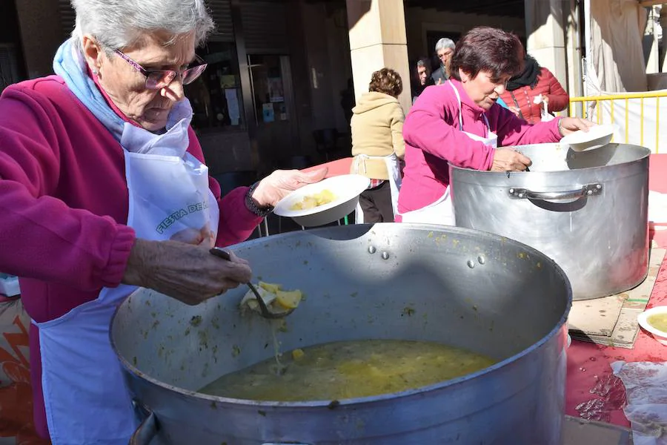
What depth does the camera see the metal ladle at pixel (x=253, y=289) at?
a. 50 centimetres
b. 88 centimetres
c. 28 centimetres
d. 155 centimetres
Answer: d
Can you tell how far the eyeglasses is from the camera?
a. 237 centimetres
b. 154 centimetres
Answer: b
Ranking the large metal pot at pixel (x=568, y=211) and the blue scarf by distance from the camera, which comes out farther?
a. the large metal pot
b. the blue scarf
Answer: a
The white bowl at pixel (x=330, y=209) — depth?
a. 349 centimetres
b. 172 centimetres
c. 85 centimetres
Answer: b
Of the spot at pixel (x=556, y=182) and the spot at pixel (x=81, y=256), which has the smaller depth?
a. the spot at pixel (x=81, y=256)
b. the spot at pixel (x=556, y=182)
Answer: a
